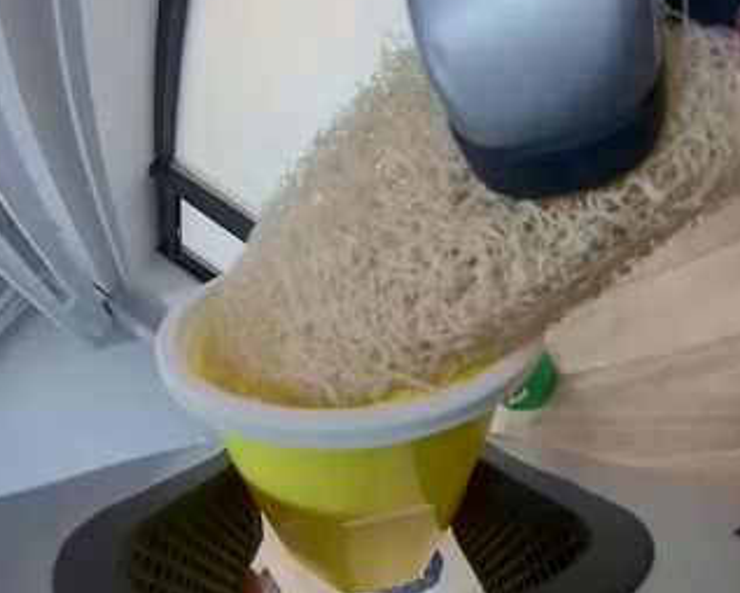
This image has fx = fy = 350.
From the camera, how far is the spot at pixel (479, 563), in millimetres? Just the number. 79
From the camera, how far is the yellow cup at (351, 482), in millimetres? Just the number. 57
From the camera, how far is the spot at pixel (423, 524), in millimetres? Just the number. 72
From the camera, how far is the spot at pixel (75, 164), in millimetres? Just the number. 1190
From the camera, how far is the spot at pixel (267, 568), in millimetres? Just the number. 511
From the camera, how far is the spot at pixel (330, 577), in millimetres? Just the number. 89
